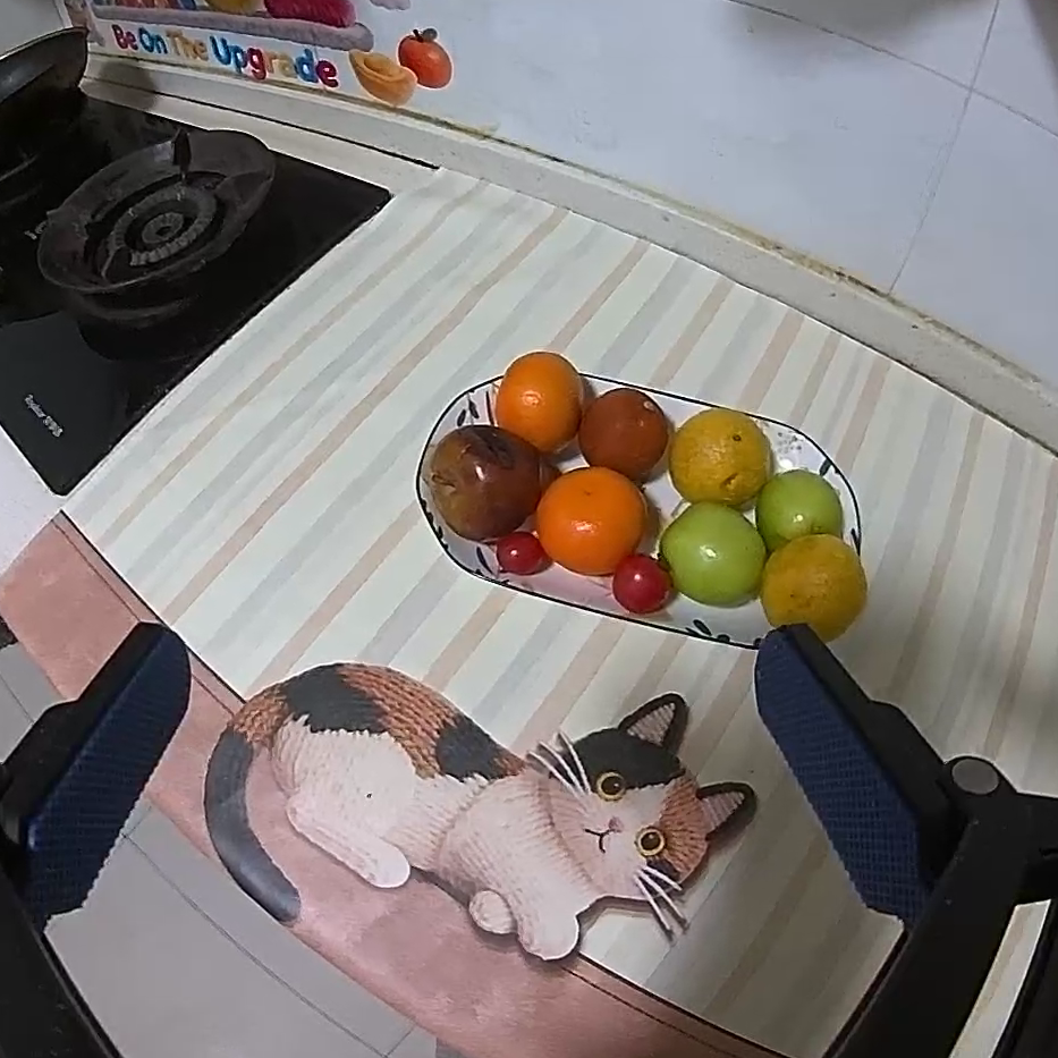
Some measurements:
The physical width of the brown fruit at pixel (485,480) comes out to 2.6 in.
The vector from the brown fruit at pixel (485,480) to the frame-center fruit plate at pixel (719,624) has a length of 6.1 in.
Seen from the camera, the frame-center fruit plate at pixel (719,624) lies at a depth of 14.3 in.
